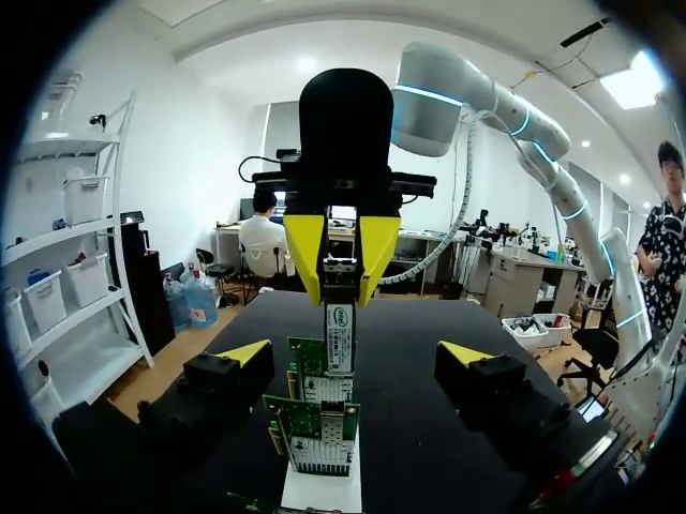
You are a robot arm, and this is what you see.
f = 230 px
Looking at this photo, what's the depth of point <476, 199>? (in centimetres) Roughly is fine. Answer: Approx. 276 cm.
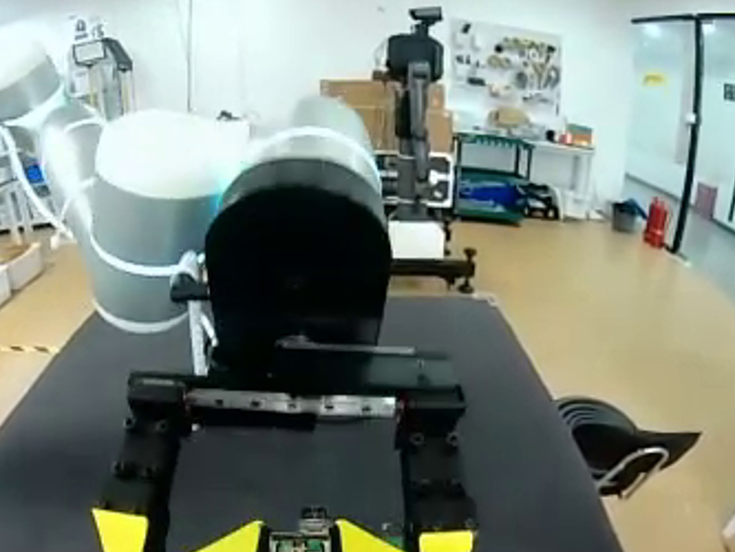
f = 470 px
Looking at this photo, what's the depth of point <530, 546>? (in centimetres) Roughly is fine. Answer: Approx. 33 cm.
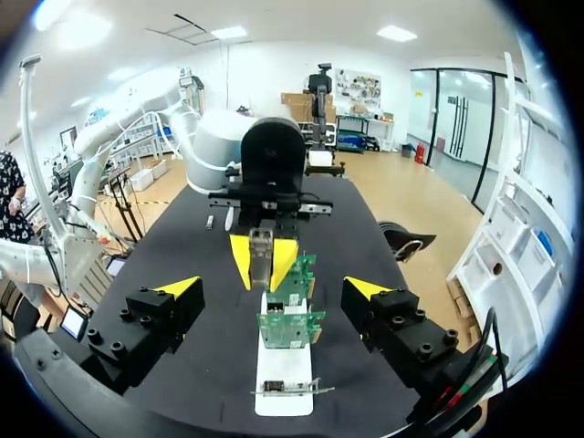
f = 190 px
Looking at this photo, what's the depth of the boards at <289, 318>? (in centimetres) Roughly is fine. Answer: Approx. 16 cm.
